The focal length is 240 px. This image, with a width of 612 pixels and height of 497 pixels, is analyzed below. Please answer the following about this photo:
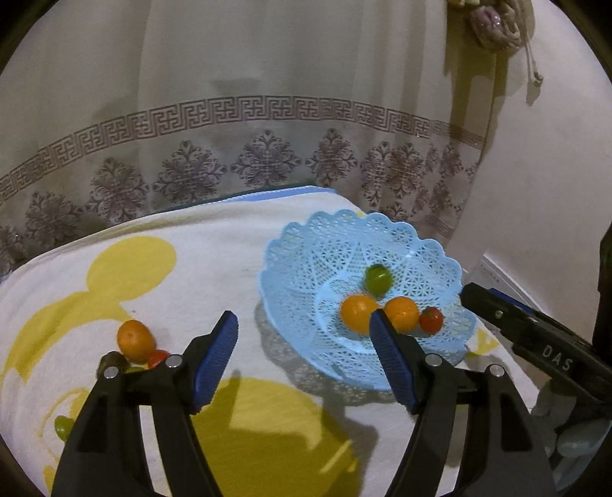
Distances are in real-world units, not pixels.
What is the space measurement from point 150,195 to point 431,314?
47.1 centimetres

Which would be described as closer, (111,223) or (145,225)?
(145,225)

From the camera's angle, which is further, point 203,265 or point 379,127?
point 379,127

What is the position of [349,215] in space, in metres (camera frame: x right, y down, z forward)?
(0.056, -0.045, 0.282)

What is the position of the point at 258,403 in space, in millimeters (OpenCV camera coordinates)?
(-37, 123, 160)

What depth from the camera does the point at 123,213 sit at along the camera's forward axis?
357 mm

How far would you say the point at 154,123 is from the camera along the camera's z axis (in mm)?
284

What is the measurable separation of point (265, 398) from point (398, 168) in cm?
54.0

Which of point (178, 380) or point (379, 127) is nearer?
point (178, 380)

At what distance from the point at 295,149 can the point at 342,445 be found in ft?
1.570

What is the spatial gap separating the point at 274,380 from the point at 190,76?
43.2cm

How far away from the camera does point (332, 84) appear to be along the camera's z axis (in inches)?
15.16

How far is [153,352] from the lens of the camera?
161mm

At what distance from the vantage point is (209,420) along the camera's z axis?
142mm

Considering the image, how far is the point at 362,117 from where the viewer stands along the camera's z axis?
435 mm

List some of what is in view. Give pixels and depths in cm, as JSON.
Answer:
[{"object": "white-and-yellow towel", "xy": [214, 268], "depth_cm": 26.9}, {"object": "patterned curtain", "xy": [267, 115], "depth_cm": 38.0}]

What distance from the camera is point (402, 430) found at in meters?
0.139

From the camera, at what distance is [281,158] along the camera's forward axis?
0.452 metres
